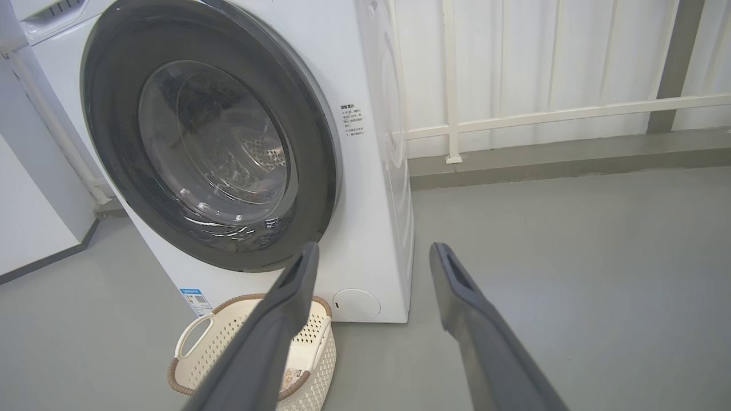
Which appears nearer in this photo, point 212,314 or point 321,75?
point 321,75

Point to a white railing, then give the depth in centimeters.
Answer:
(515, 120), 114.2 centimeters

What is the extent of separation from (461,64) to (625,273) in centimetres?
88.6

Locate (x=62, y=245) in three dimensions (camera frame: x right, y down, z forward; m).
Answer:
(-1.516, 0.197, 1.339)

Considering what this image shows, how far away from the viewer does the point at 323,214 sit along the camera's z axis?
457 mm

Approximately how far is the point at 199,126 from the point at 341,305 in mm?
462

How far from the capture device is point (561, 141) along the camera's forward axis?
1.228 m

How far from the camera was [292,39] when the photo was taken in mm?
378

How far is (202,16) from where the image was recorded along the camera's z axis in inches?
13.59

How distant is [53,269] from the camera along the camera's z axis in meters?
1.278

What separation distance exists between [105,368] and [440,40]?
4.828ft

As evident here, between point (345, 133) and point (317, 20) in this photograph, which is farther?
point (345, 133)

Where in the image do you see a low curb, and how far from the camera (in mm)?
(571, 154), 1127 mm

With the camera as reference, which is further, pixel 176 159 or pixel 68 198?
pixel 68 198

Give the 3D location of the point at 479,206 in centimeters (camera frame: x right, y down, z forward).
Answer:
(43.2, 0.1, 104.4)

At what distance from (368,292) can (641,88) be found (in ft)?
4.305

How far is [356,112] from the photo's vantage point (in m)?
0.409

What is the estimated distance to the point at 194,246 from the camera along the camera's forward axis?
57.4 cm

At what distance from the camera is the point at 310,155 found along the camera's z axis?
0.415m
